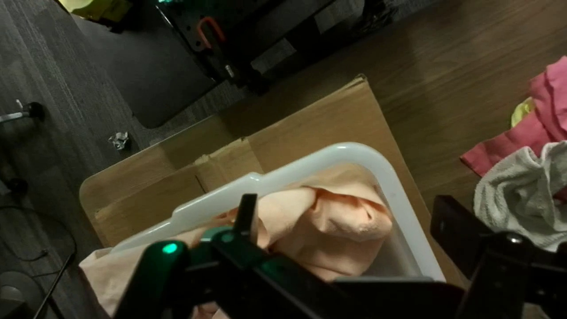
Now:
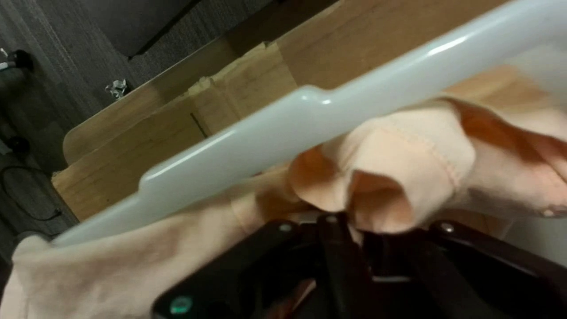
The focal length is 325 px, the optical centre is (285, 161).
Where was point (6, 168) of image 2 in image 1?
[1, 207]
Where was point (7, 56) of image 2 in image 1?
[22, 106]
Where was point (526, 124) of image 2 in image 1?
[343, 192]
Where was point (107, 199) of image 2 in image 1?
[133, 229]
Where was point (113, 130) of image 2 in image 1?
[123, 179]
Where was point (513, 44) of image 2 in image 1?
[327, 162]
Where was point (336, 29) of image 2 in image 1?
[280, 134]
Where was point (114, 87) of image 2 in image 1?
[117, 138]
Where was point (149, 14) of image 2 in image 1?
[167, 102]
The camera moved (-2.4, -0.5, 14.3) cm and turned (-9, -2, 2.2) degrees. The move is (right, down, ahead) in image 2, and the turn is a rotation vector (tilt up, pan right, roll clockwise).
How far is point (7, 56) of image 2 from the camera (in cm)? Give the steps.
Match in image 1: (22, 106)
Lens distortion: small
With the camera's turn undone = (22, 106) rotated by (9, 2, -2.2) degrees = (28, 64)
Parallax in x = 28 - 7 = 21 px
Pixels from centre = 28 - 285 = -257 px
Depth = (focal length * move right - pixels from centre * move ahead) / parallax = (325 * (-2.4) - (-257) * 14.3) / 21 = (-780 - (-3675.1)) / 21 = 2895.1 / 21 = 137.9 cm
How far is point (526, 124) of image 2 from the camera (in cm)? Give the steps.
Match in image 1: (343, 192)
Lens distortion: small
With the camera's turn undone = (343, 192) rotated by (9, 2, -2.2) degrees = (355, 138)
Parallax in x = 355 - 526 = -171 px
Pixels from centre = 355 - 285 = 70 px
Depth = (focal length * move right - pixels from centre * move ahead) / parallax = (325 * (-2.4) - 70 * 14.3) / (-171) = (-780 - 1001) / (-171) = -1781 / (-171) = 10.4 cm
